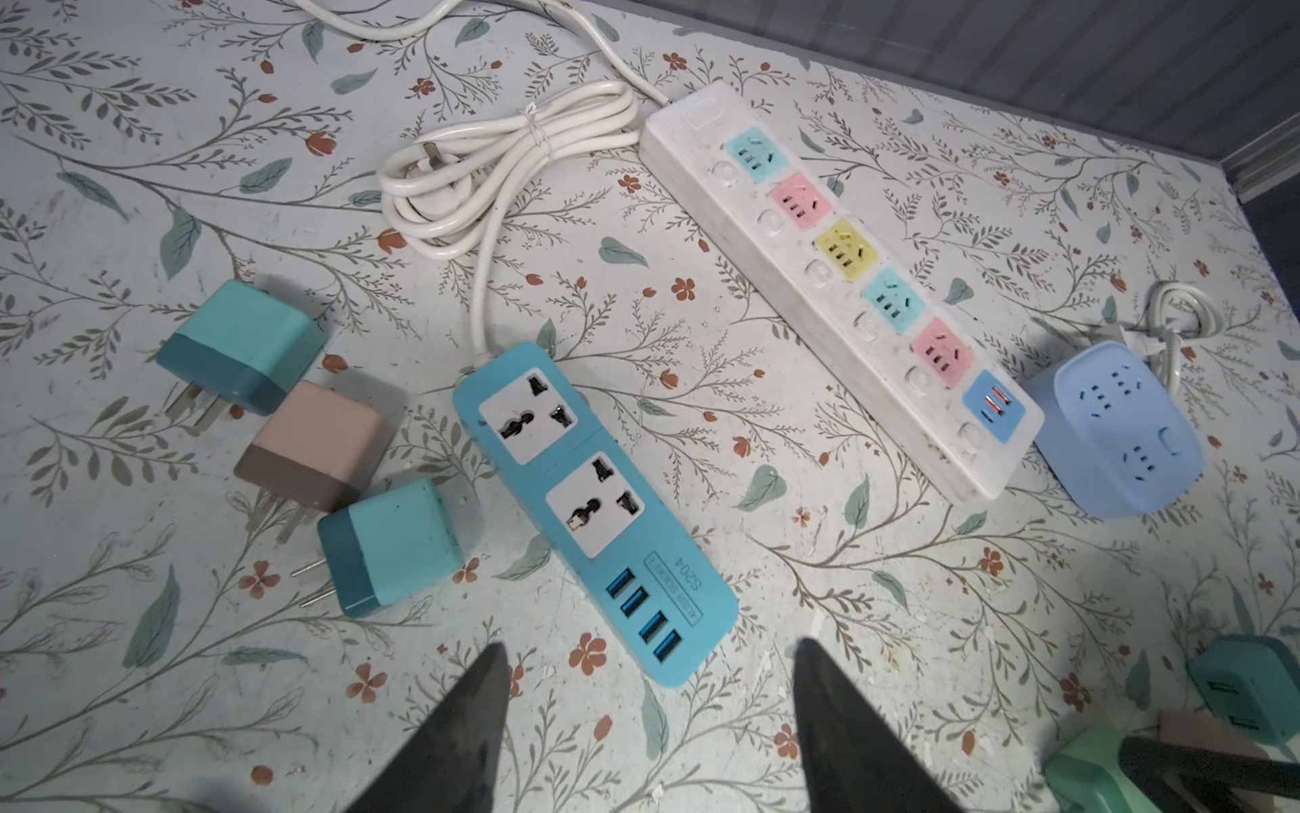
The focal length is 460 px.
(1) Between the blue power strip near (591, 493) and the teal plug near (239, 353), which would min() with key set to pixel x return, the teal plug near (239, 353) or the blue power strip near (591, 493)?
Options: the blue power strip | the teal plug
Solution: the teal plug
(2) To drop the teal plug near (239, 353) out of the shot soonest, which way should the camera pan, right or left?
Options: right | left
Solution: right
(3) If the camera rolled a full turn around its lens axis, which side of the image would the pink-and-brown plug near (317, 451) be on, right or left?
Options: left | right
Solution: left
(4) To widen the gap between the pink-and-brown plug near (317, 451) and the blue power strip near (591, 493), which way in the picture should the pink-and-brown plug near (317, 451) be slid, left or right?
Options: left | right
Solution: left
